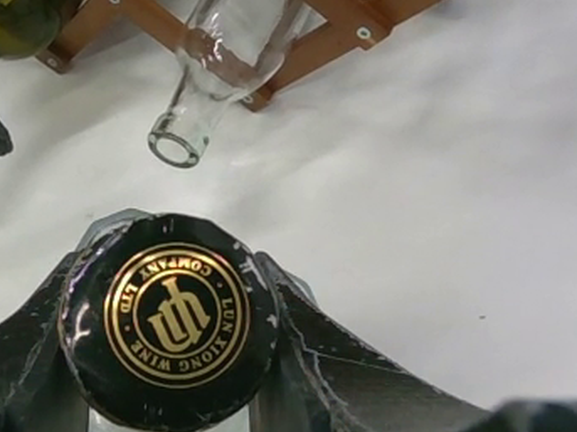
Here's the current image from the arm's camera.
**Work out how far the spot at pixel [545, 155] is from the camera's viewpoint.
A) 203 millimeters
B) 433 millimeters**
B

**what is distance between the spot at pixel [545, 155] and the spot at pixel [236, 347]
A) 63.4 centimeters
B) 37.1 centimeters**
B

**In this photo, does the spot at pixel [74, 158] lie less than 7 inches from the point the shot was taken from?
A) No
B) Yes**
A

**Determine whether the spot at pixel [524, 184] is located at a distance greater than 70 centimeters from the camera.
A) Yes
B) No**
B

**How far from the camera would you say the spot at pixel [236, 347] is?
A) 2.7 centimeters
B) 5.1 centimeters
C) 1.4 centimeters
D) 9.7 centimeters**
D

